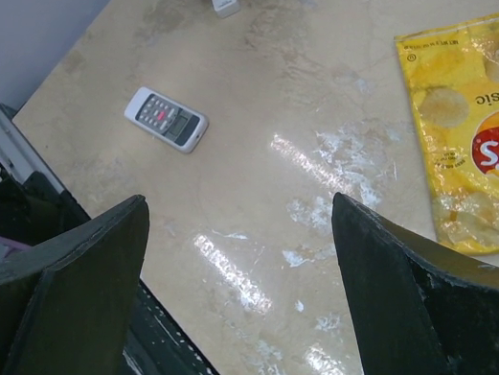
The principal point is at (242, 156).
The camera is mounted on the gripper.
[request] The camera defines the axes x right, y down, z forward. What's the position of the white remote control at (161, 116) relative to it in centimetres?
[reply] (-11.0, -5.4, 51.3)
